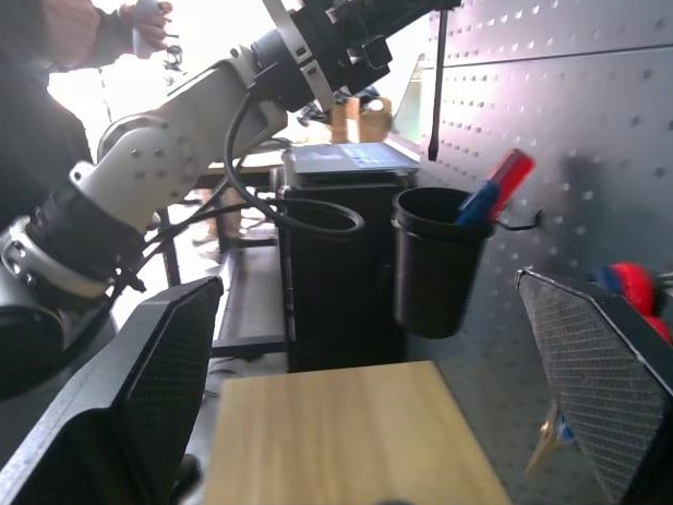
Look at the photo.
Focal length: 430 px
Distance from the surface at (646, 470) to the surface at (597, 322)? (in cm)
2.3 cm

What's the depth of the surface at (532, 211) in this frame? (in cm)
34.9 cm

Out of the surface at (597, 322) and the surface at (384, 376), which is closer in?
The surface at (597, 322)

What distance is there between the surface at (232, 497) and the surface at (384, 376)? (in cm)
24.7 cm

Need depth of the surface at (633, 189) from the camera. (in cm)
24.8 cm

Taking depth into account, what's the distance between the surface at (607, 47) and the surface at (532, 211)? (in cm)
12.7 cm

